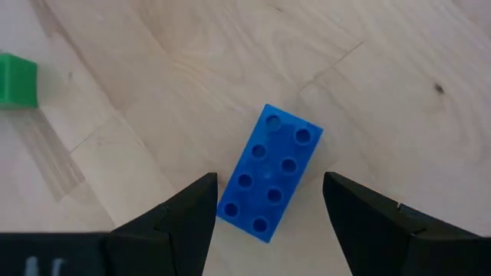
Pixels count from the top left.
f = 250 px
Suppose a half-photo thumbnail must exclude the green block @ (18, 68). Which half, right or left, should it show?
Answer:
Right
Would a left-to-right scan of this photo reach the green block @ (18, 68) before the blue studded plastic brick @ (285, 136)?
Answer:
Yes
